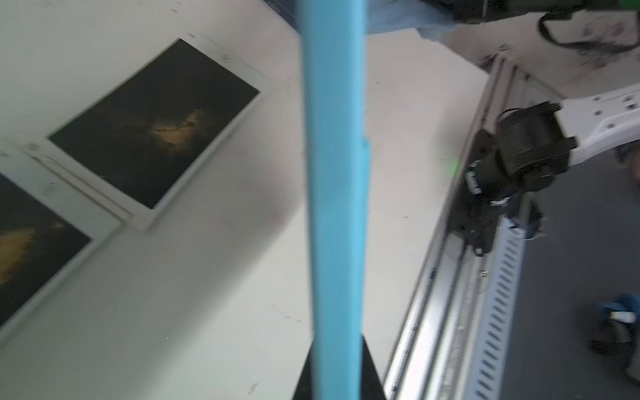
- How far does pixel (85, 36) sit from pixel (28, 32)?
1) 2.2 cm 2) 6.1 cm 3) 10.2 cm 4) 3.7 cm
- 2) 6.1 cm
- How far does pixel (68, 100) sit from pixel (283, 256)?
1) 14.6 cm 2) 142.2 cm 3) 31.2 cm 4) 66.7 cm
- 3) 31.2 cm
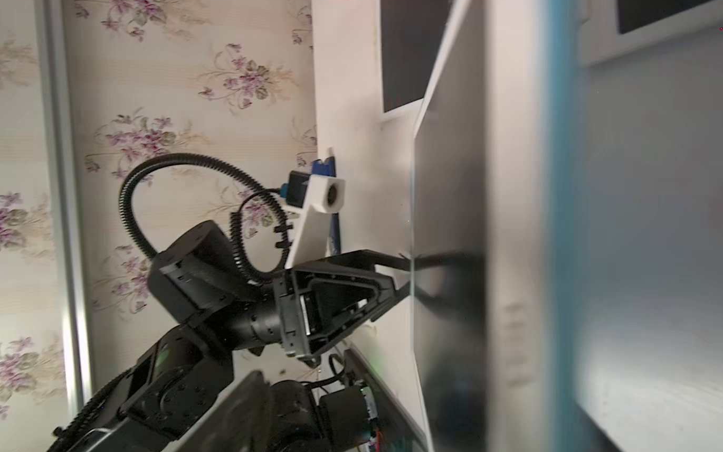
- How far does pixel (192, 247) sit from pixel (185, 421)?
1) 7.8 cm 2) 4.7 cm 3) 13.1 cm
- 3) 13.1 cm
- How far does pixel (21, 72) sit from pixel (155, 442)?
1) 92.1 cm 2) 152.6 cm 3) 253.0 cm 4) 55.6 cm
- 4) 55.6 cm
